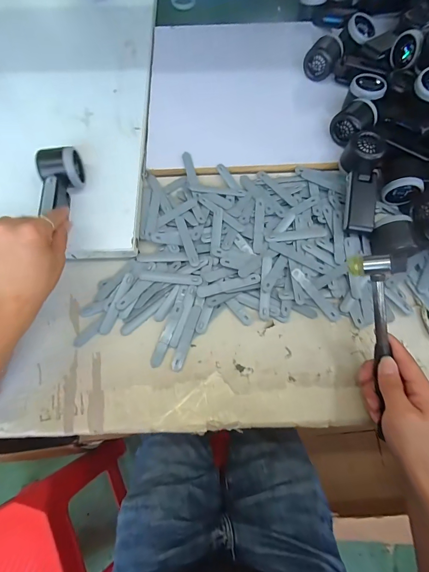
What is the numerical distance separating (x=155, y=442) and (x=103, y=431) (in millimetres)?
210

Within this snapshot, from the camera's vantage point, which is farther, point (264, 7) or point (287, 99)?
point (264, 7)

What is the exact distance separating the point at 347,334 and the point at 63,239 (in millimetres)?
408

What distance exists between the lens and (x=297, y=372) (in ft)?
1.325

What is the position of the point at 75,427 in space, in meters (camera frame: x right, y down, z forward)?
(-0.182, 0.185, 0.382)

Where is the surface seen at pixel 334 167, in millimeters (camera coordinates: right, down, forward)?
(206, -203, 499)

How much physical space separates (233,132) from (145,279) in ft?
1.159

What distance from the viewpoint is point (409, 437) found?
31.1 centimetres

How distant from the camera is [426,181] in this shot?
0.454 m

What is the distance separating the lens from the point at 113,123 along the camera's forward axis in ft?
1.713

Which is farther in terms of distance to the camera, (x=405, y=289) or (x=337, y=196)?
(x=337, y=196)

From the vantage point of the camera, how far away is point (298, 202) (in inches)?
18.72

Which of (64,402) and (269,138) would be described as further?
(269,138)

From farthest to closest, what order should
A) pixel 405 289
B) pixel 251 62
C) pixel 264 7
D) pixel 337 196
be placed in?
pixel 264 7 > pixel 251 62 > pixel 337 196 > pixel 405 289

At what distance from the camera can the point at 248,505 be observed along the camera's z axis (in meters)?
0.474

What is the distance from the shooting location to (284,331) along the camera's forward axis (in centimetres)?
42.4

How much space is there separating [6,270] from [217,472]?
1.643 feet

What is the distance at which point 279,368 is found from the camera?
0.405 meters

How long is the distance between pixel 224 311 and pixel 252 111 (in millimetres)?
418

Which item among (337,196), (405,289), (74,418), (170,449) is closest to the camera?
(74,418)

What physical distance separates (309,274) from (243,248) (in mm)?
108

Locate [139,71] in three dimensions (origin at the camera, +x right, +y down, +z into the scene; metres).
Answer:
(-0.148, -0.421, 0.571)

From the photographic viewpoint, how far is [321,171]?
50.7 centimetres
